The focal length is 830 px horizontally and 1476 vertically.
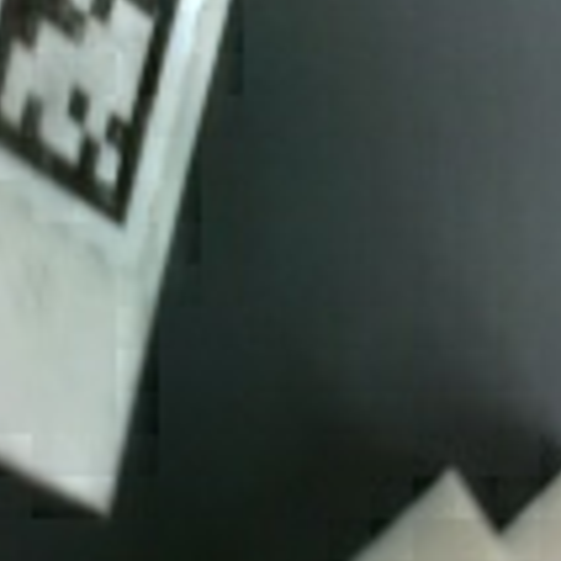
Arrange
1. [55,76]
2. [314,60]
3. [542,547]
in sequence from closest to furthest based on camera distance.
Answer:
[55,76] < [314,60] < [542,547]

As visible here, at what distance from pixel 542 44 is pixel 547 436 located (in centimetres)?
4.2

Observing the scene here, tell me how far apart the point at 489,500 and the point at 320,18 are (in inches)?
2.47

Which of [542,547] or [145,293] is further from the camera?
[542,547]

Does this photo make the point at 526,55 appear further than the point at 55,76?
Yes

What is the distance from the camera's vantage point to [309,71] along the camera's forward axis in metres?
0.137

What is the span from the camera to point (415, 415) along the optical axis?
0.509ft

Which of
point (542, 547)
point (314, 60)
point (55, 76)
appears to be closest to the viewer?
point (55, 76)

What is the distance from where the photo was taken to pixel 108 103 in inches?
3.83

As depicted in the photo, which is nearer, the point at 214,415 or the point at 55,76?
the point at 55,76

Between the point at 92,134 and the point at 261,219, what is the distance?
46 millimetres

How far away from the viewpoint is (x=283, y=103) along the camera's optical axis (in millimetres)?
137

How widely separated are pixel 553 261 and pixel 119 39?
9.2cm

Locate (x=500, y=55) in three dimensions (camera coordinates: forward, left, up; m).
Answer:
(0.146, -0.037, 0.021)

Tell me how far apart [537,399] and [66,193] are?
3.86 inches

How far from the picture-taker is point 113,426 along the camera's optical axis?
0.345ft

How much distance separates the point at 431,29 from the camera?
0.465ft

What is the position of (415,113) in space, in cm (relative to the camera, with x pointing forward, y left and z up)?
(14.4, -2.2, 1.6)

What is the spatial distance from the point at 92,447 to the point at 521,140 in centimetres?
8.3

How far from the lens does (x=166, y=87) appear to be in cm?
9.9

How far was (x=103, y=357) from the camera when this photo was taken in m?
0.103

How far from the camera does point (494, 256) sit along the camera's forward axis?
0.154 metres

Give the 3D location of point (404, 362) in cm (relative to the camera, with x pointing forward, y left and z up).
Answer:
(15.3, -2.2, -0.8)
